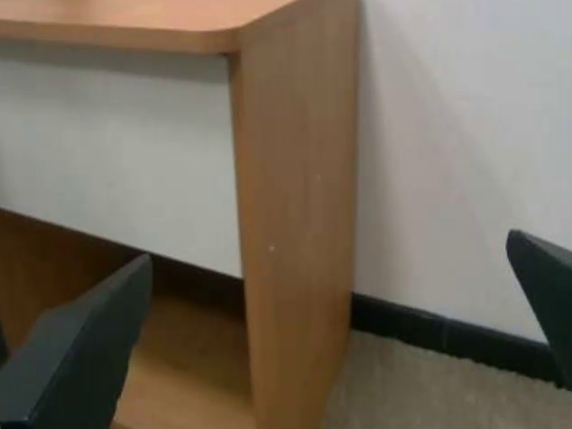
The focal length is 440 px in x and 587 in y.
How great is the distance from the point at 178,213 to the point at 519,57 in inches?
16.33

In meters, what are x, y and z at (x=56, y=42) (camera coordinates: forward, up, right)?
(0.362, 0.105, -0.187)

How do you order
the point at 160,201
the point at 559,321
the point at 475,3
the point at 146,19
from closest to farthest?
the point at 559,321 < the point at 146,19 < the point at 160,201 < the point at 475,3

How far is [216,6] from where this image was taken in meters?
0.360

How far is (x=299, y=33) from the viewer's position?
1.291 ft

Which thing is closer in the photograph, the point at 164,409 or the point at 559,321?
the point at 559,321

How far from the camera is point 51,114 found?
398 mm

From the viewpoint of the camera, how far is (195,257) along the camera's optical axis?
39.8 centimetres

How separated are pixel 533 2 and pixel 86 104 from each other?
476mm

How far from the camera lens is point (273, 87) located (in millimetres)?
360

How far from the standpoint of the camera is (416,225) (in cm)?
63.8

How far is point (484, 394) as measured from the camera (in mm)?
630

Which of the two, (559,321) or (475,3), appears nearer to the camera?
(559,321)

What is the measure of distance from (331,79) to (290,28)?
0.130 m

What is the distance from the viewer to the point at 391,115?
1.960 ft

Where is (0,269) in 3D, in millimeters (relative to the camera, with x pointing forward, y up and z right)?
(545, -50, -349)

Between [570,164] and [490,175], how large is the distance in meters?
0.091

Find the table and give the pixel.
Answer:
(115, 4)
